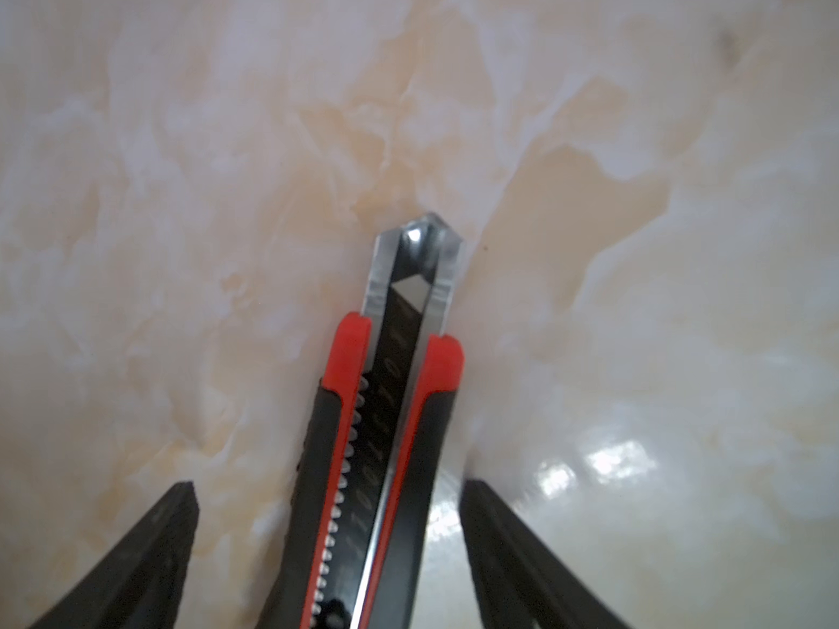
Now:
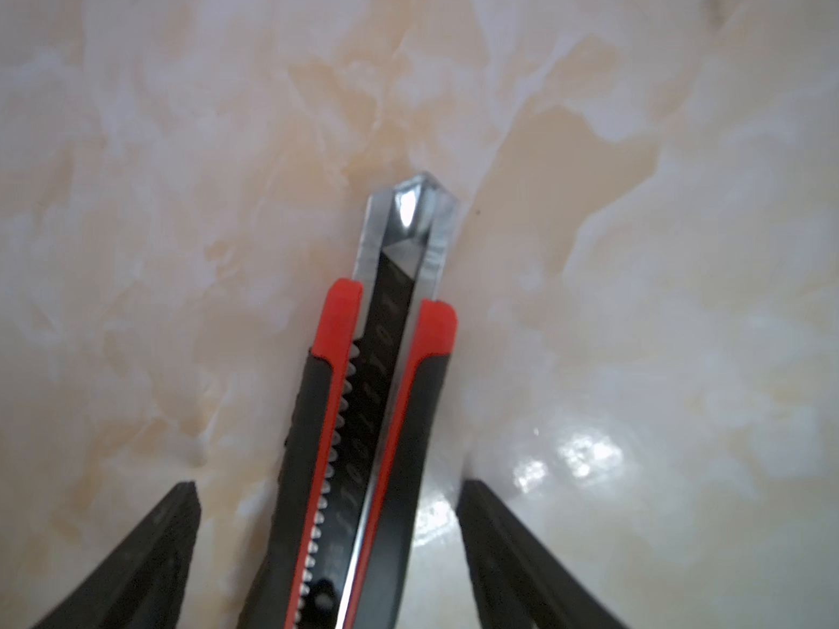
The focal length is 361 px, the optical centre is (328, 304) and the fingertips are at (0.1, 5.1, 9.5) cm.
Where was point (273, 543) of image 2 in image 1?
[286, 565]
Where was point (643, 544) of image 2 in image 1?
[656, 577]
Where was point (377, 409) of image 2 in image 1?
[386, 438]
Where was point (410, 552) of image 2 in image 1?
[419, 577]
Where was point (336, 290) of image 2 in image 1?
[345, 325]
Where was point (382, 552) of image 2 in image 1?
[391, 577]
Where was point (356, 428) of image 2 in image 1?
[366, 456]
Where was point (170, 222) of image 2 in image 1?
[189, 255]
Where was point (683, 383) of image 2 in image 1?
[696, 418]
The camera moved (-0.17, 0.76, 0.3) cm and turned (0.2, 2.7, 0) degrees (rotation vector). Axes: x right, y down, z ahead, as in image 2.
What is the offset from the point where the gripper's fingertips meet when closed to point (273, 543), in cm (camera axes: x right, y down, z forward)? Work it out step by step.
Same point in image 1: (286, 565)
Lens distortion: small, but non-square pixels can throw off triangulation
Estimated depth ≈ 8.8 cm
Right of the camera ≈ -1.4 cm
Down from the camera ≈ 5.5 cm
Offset = (right, down, depth) − fingertips = (-1.4, 5.5, 8.8) − (0.1, 5.1, 9.5) = (-1.5, 0.4, -0.7) cm
If I closed now, would that point be between the fingertips? yes
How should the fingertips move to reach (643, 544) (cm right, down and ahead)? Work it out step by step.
Same point in image 1: (656, 577)
Lens distortion: small, but non-square pixels can throw off triangulation
Estimated depth ≈ 9.1 cm
Right of the camera ≈ 8.0 cm
Down from the camera ≈ 5.7 cm
Offset = (right, down, depth) − fingertips = (8.0, 5.7, 9.1) − (0.1, 5.1, 9.5) = (7.9, 0.6, -0.4) cm
If I closed now, would that point be between the fingertips? no
